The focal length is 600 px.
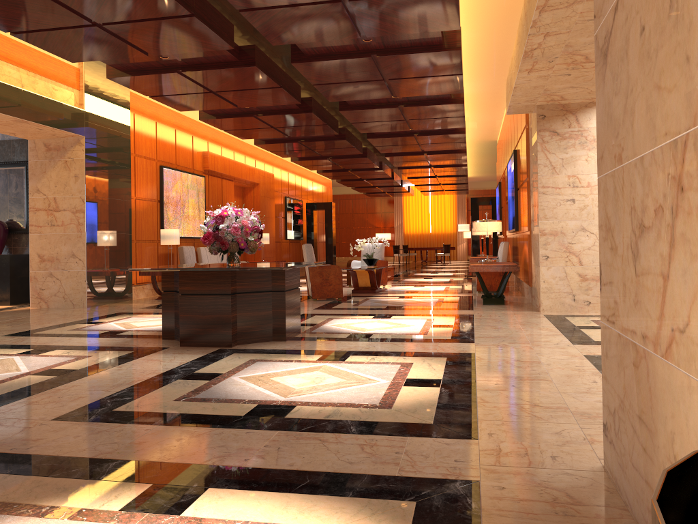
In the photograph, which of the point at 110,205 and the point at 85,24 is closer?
the point at 85,24

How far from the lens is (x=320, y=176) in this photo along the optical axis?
25.2 metres

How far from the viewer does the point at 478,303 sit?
9.29 metres

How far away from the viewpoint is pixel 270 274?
233 inches

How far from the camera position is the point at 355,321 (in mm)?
7327

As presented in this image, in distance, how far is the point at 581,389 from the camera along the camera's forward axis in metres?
3.80

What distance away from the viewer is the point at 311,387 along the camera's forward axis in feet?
13.1

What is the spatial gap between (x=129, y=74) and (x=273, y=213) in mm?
10423

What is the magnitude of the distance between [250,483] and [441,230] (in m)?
30.6

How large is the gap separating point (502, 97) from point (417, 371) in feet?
34.5

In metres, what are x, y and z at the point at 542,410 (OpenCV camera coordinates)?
(1.07, 0.95, 3.34)

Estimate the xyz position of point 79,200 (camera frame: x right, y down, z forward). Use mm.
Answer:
(-4314, -590, 9666)

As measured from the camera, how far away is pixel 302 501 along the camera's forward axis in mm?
2206

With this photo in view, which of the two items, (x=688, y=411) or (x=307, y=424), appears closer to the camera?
(x=688, y=411)

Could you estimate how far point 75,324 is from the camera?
7536mm

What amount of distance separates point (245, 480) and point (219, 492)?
140 mm

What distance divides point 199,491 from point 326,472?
0.51 metres

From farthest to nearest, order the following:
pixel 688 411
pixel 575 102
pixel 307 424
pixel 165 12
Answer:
pixel 575 102 → pixel 165 12 → pixel 307 424 → pixel 688 411

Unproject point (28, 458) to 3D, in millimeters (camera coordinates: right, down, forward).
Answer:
(-1441, 989, 2715)

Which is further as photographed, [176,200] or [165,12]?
[176,200]

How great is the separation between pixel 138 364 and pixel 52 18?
12.2ft

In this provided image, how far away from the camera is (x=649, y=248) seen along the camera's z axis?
180cm

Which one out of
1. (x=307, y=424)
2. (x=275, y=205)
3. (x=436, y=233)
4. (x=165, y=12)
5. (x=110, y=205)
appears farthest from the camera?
(x=436, y=233)
